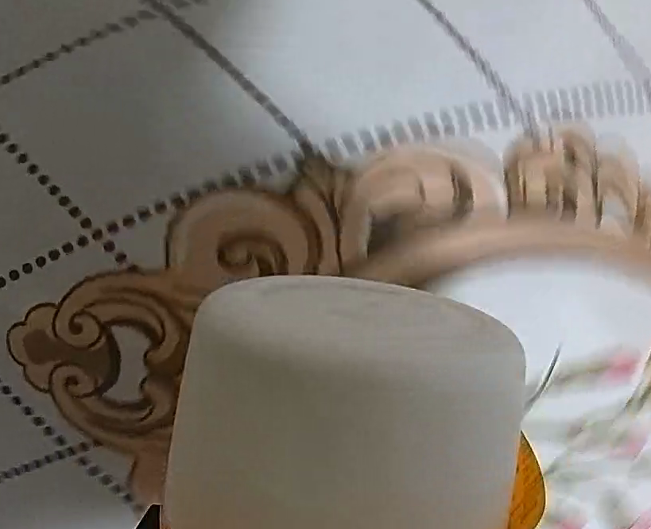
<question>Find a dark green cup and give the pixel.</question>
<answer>I don't see the dark green cup anywhere in the frame.</answer>
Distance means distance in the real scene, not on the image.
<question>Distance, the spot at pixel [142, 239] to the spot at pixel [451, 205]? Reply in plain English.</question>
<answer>Somewhere around 7.6 centimetres.</answer>
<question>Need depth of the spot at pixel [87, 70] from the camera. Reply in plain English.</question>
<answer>The depth is 10.4 centimetres.</answer>
